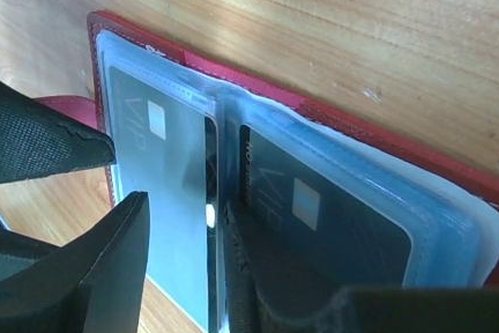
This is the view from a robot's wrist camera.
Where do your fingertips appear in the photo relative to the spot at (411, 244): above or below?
above
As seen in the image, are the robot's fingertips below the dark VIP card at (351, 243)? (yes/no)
no
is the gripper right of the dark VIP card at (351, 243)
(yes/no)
no
